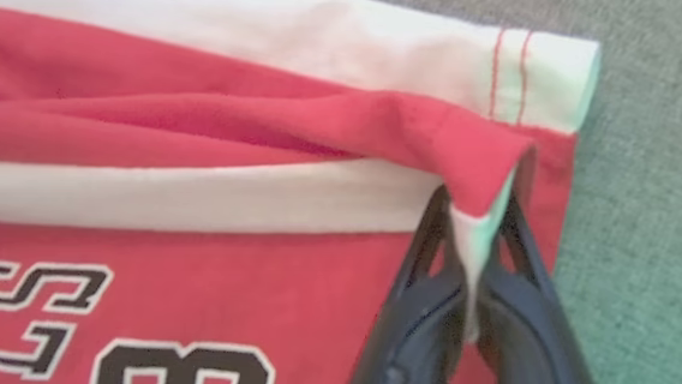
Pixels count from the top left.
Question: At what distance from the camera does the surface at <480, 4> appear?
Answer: 139 millimeters

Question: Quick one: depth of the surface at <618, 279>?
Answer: 127 millimeters

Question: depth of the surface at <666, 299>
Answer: 124 millimeters

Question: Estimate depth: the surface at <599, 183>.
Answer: 129 millimeters

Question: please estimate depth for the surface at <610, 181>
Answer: 129 millimeters

